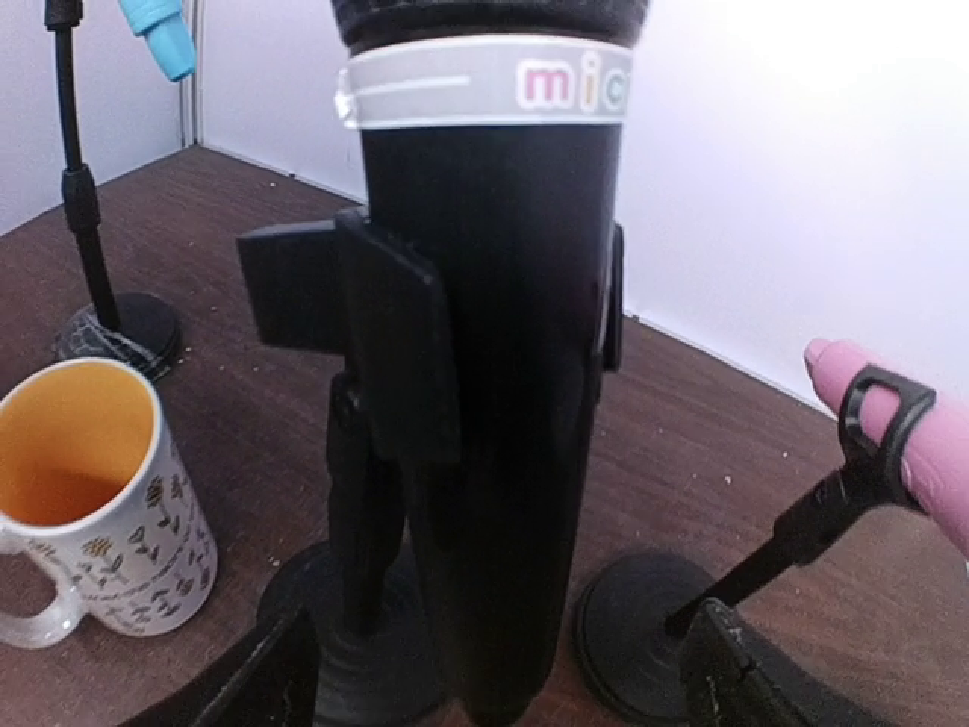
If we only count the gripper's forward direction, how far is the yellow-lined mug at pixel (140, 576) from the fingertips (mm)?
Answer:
50 mm from the fingertips.
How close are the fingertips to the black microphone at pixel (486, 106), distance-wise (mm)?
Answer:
Around 92 mm to the black microphone at pixel (486, 106).
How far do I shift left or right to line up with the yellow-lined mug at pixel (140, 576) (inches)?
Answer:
It comes to 5.7 in to the left.
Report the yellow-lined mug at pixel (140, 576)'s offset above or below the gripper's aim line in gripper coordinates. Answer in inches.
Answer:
For the arm to point straight at the yellow-lined mug at pixel (140, 576), its up/down shift in the gripper's own frame is 2.3 in down.
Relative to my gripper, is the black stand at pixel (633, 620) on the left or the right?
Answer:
It's right for the black stand at pixel (633, 620).
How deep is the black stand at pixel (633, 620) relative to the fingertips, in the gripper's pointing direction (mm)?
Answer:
About 114 mm, forward only.
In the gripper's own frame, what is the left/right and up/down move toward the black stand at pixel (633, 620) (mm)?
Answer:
To line the gripper up with the black stand at pixel (633, 620) in its own frame, it should move 77 mm to the right and 150 mm down.
